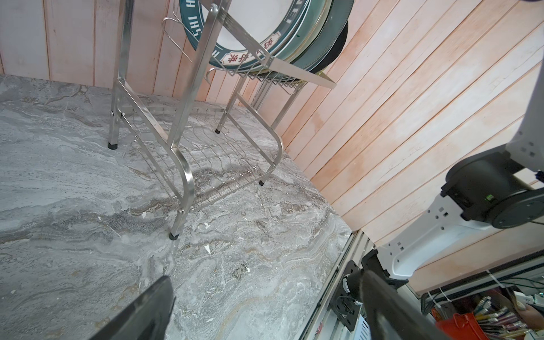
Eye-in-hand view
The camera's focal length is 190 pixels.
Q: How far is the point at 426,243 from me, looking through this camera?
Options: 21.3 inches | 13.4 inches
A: 13.4 inches
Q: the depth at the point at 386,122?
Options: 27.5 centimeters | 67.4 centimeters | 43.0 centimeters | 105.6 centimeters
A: 67.4 centimeters
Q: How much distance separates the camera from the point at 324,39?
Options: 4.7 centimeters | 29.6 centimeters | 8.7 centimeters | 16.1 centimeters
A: 29.6 centimeters
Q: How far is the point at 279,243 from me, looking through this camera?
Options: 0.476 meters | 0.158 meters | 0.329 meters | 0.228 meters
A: 0.476 meters
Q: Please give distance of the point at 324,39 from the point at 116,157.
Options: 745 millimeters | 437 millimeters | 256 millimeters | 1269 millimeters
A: 437 millimeters
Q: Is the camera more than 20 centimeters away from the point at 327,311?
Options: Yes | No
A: Yes
